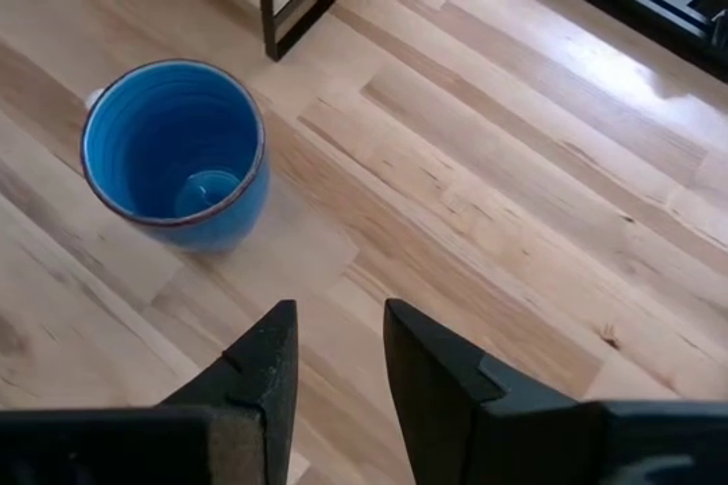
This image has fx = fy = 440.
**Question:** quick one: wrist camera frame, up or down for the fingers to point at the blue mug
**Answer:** up

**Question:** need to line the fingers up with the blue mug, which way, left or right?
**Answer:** left

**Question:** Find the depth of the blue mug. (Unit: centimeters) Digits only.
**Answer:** 26.6

